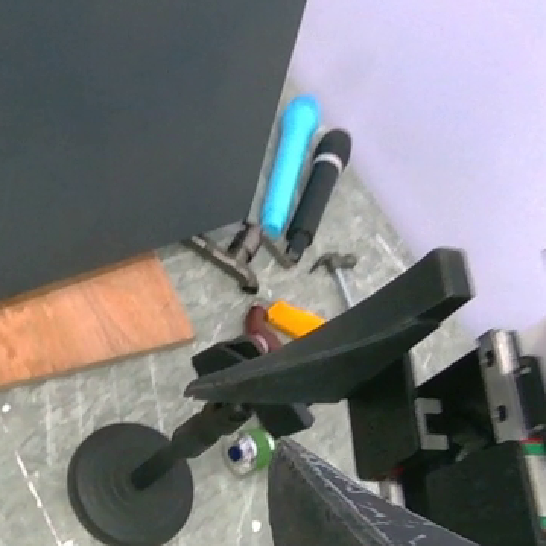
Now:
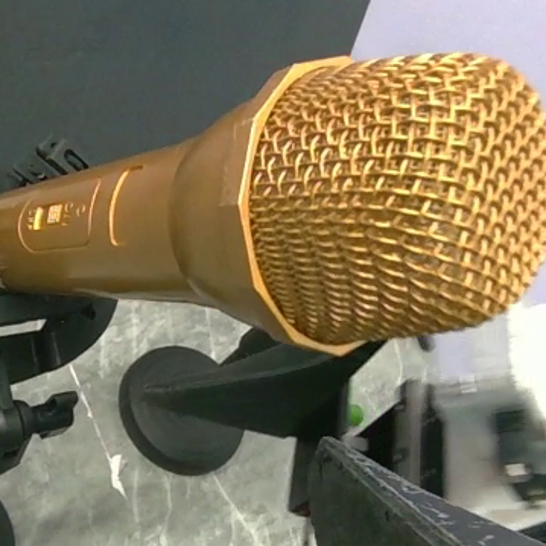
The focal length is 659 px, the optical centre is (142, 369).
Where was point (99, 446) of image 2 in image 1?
[50, 535]
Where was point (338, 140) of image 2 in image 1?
moved
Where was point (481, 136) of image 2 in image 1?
moved
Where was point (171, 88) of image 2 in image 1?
[94, 173]
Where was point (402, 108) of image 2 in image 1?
moved
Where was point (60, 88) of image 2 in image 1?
out of view
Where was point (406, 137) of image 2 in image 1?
moved
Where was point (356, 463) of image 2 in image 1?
on the gripper
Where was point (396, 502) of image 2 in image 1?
on the gripper
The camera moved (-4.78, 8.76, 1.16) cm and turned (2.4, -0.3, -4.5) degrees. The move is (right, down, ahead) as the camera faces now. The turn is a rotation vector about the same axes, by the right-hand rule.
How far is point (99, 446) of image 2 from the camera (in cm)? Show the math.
Match in image 1: (50, 535)
Lens distortion: small
With the camera's turn undone = (50, 535) rotated by (-2.4, 0.3, 4.5) degrees = (39, 557)
Shift in y = 557 - 446 = 111 px
Pixels from centre = 557 - 369 = 188 px
Depth = (focal length * move down - pixels from centre * move ahead) / shift = (659 * 8.76 - 188 * 1.16) / 111 = (5772.84 - 218.08) / 111 = 5554.76 / 111 = 50.0 cm
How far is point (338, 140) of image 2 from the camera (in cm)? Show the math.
Match in image 1: it moved, so can't triangulate
Depth ~ 9.4 cm
